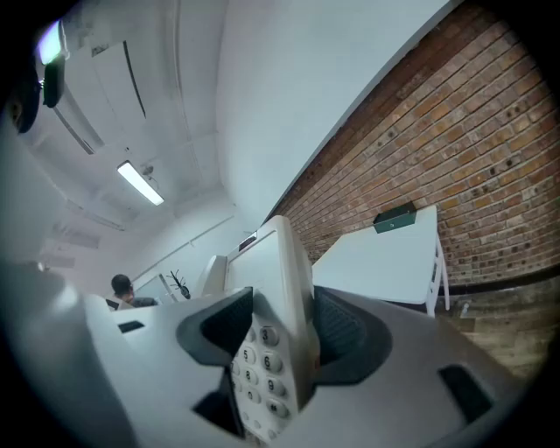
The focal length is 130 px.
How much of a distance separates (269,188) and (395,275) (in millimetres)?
1463

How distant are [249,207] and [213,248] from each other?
1.528 meters

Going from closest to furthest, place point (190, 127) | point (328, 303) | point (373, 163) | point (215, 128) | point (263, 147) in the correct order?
point (328, 303) < point (373, 163) < point (263, 147) < point (190, 127) < point (215, 128)

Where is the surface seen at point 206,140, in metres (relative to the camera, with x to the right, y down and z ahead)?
(-1.340, -1.499, 1.912)

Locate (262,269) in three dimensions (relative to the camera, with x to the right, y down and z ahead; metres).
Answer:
(-0.016, 0.037, 0.108)

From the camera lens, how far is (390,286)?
0.375 metres

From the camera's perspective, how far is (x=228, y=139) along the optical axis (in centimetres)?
169.8

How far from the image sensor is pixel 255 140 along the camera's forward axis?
4.095 ft

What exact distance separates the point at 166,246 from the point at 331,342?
3.952m

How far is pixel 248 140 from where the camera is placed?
1.333 m

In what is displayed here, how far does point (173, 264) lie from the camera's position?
2.661 meters

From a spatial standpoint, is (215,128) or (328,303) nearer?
(328,303)

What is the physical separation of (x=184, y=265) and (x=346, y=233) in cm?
351.9

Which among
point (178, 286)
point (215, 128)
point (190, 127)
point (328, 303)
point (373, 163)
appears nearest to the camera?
point (328, 303)

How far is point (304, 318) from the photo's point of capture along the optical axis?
0.078m

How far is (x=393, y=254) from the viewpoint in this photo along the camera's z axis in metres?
0.500

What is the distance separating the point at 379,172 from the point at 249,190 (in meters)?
1.825

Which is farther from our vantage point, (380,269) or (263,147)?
(263,147)

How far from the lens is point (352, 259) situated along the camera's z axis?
73.7 centimetres

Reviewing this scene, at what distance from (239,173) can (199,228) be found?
1.969 metres

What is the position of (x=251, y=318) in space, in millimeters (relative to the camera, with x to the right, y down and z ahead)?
(-25, 77, 95)

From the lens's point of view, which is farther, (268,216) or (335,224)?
(268,216)

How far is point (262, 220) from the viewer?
238.3 centimetres
